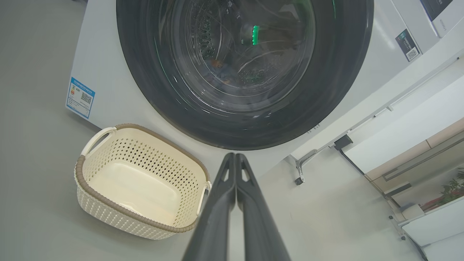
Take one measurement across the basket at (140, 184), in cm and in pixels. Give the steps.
Physical span ≈ 22.5 cm
Edges: (120, 229), (162, 137)
Span in the image = √((162 − 120)² + (229 − 137)²) = 101 px
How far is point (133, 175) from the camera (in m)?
0.48
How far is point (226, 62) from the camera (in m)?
0.39
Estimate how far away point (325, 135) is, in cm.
110.1
